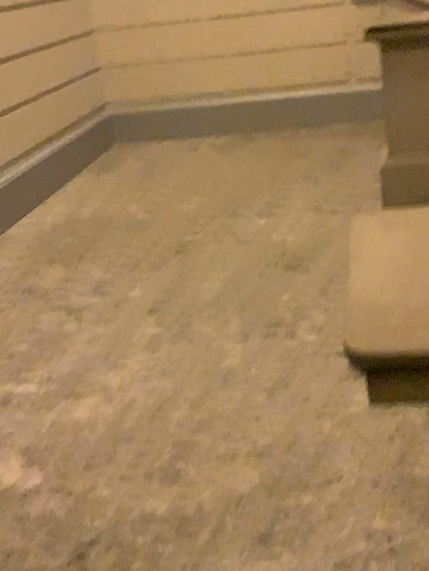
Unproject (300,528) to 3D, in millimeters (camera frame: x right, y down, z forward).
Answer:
(209, 587, 2165)

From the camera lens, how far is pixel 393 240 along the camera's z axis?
3.74 feet

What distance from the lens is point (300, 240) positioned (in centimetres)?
409

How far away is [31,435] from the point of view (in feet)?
9.09

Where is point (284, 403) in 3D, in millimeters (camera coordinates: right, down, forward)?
(216, 363, 2733)

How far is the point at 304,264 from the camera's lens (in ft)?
12.5

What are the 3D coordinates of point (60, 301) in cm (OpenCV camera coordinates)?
(-67, 7, 379)

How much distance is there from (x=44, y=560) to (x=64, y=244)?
8.19 feet

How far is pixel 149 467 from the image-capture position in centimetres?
251

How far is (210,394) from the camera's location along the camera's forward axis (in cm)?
285

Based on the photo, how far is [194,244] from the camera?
13.9 feet

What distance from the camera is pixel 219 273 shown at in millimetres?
3844

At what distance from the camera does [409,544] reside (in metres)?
2.01
